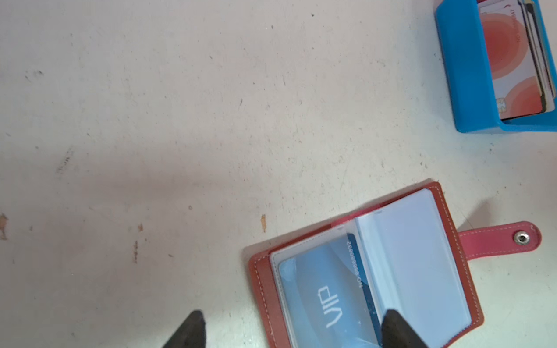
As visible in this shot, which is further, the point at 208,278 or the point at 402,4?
the point at 402,4

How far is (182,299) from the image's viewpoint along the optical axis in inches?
6.30

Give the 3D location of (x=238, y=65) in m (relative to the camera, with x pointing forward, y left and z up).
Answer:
(0.189, 0.025, 0.066)

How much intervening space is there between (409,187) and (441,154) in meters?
0.04

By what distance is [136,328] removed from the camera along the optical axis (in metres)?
0.15

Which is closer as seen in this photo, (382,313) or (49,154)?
(49,154)

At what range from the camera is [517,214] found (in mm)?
253

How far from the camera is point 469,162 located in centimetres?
24.4

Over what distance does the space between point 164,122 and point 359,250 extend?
5.44 inches

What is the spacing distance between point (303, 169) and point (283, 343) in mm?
95

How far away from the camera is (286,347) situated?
6.59 inches

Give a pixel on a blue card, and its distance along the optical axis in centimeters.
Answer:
[326,326], 17.4 centimeters

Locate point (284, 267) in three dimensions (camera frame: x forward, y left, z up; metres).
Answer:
(0.171, -0.004, -0.049)

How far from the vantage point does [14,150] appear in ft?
0.48

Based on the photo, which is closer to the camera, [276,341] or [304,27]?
[276,341]

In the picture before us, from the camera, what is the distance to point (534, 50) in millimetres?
224

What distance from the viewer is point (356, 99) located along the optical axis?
21.5 centimetres

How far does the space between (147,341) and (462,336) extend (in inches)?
8.31
